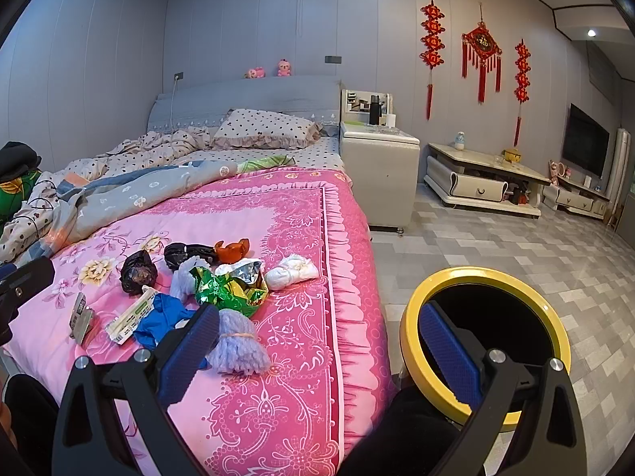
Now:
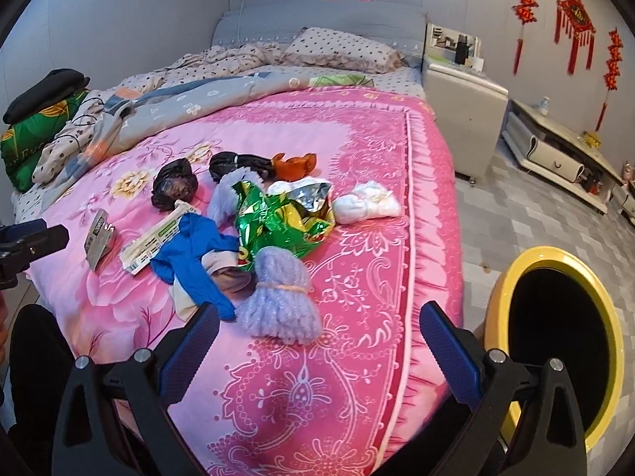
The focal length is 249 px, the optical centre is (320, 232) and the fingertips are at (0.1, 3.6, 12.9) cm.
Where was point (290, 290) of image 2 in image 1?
[243, 336]
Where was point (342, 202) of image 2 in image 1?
[272, 273]
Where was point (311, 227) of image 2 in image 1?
[252, 295]
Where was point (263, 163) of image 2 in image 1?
[207, 250]
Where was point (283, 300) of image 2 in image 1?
[239, 342]
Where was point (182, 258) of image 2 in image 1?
[159, 327]
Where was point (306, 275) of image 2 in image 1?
[253, 328]
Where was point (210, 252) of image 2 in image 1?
[181, 321]
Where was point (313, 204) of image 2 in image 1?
[251, 278]
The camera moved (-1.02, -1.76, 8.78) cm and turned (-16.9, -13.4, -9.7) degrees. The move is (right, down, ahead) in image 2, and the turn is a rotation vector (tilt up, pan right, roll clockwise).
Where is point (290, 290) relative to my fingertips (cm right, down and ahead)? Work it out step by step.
Same point in image 1: (243, 336)
Lens distortion: too large to triangulate
Depth by eye ≈ 17.0 cm
Right of the camera = (x - centre x) · depth / focal length = (290 - 320) · 17.0 / 249 = -2.0 cm
Down from the camera = (y - centre y) · depth / focal length = (290 - 232) · 17.0 / 249 = 4.0 cm
From the fingertips = (right, down, depth) - fingertips = (-2.0, 4.0, 17.0) - (0.1, 3.6, 12.9) = (-2.1, 0.4, 4.1) cm
Is that point where the fingertips would close? no
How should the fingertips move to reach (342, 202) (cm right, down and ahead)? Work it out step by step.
Same point in image 1: (272, 273)
Lens distortion: too large to triangulate
Depth by eye ≈ 26.1 cm
Right of the camera = (x - centre x) · depth / focal length = (342 - 320) · 26.1 / 249 = 2.3 cm
Down from the camera = (y - centre y) · depth / focal length = (202 - 232) · 26.1 / 249 = -3.1 cm
From the fingertips = (right, down, depth) - fingertips = (2.3, -3.1, 26.1) - (0.1, 3.6, 12.9) = (2.2, -6.7, 13.2) cm
Is that point where the fingertips would close? no
